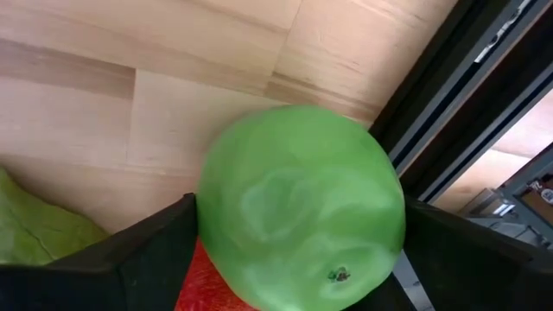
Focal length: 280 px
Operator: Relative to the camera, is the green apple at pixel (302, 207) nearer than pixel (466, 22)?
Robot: Yep.
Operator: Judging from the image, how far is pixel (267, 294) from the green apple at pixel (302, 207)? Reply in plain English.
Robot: About 2.8 cm.
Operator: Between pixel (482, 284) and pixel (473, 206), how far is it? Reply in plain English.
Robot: Close to 23.6 cm.
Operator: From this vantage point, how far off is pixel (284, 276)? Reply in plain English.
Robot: It's about 7.7 cm away.
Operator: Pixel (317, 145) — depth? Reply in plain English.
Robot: Around 8.2 cm.
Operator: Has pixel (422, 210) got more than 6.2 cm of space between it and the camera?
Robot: Yep.
